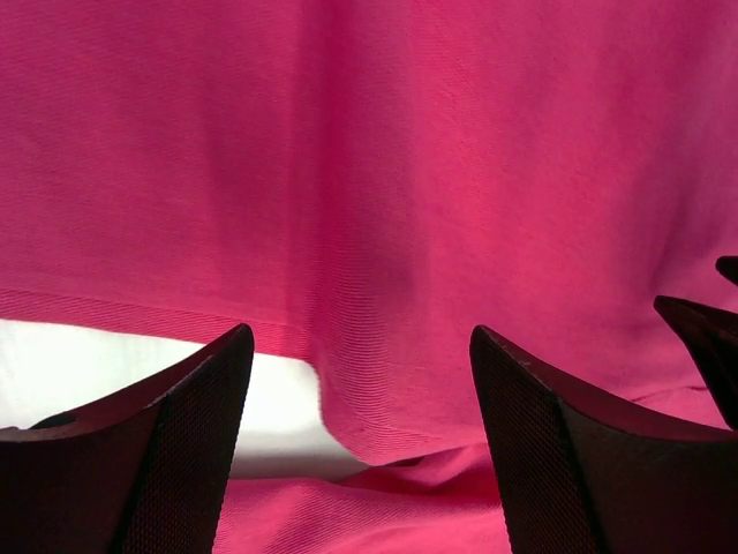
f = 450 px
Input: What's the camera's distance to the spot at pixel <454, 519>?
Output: 26.7 cm or so.
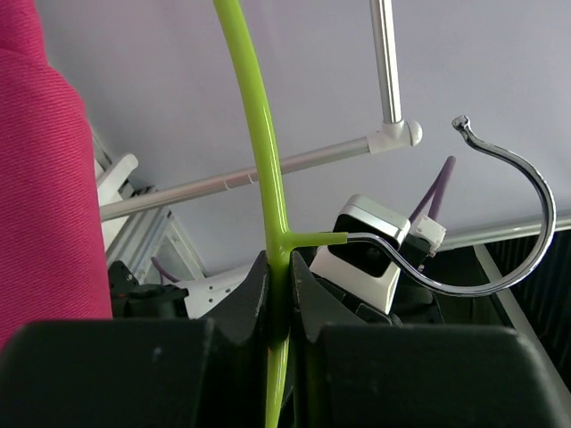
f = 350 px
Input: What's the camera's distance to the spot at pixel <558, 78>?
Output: 59.5 cm or so.
